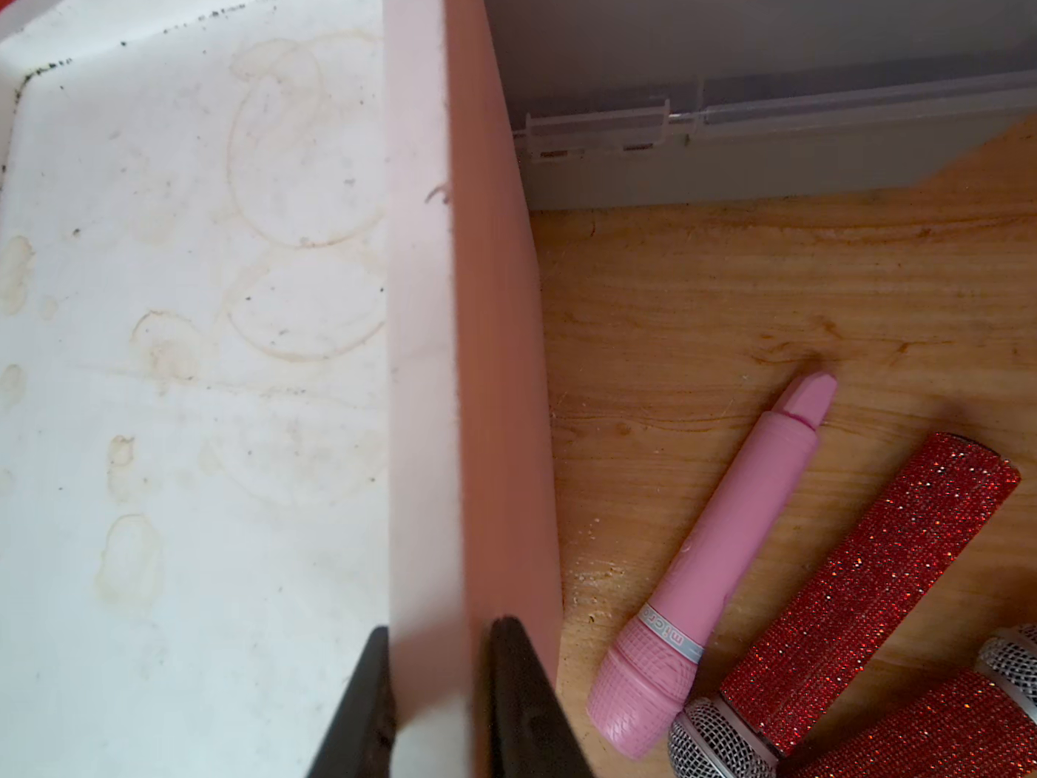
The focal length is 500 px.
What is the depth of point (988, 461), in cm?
25.5
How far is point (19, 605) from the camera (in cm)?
14.0
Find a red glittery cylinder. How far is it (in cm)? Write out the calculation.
Pixel: (956, 482)
Opposite edges: (750, 724), (984, 447)
Size in the image = sqrt((984 - 750)^2 + (724 - 447)^2) = 363 px
True size ≈ 18.2 cm
Depth = focal length * true size / size in the image = 500 * 18.2 / 363 = 25.1 cm
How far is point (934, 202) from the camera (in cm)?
31.1
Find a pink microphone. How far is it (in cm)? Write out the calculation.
Pixel: (649, 664)
Opposite edges: (612, 742), (800, 378)
Size in the image = sqrt((800 - 612)^2 + (742 - 378)^2) = 410 px
True size ≈ 22.6 cm
Depth = focal length * true size / size in the image = 500 * 22.6 / 410 = 27.6 cm
